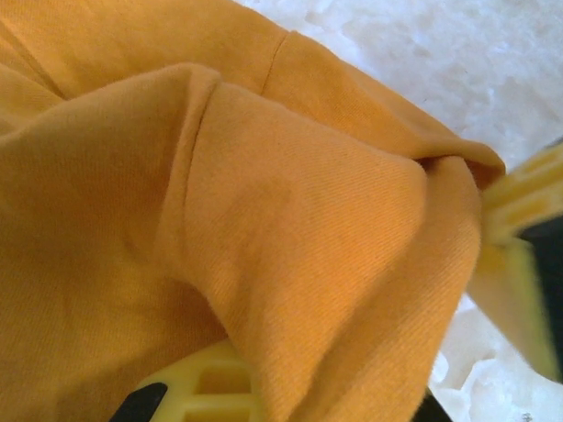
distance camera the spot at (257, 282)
About 2.6in from the camera.
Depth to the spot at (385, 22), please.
Estimated at 9.8in.
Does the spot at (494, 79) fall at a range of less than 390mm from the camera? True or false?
true
